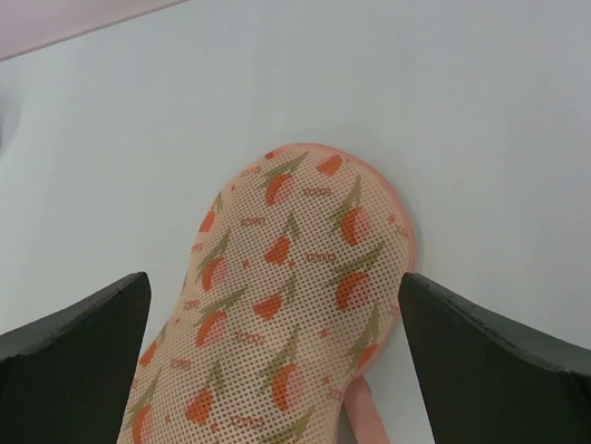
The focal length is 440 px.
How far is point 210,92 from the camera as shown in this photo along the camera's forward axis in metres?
0.473

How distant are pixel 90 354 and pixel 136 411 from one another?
24.2 centimetres

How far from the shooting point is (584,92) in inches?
13.29

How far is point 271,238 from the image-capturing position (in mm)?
330

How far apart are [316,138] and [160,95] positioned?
0.213m

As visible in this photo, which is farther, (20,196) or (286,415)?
(20,196)

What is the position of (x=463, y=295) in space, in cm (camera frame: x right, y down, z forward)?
(11.6, 5.1, 30.6)

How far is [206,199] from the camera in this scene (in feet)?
1.357

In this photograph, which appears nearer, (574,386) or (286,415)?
(574,386)

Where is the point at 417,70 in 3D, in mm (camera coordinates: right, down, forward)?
(108, -134, 394)

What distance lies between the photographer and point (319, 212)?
325 mm

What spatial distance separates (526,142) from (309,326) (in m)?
0.215

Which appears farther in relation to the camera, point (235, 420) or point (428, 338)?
point (235, 420)

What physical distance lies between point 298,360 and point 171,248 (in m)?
0.181

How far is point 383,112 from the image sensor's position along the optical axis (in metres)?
0.389

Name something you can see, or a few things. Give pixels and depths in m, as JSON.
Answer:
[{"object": "pink strap", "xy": [372, 441], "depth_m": 0.286}, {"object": "bag", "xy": [283, 329], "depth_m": 0.294}]

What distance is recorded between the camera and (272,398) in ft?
0.914

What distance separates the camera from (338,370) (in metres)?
0.281
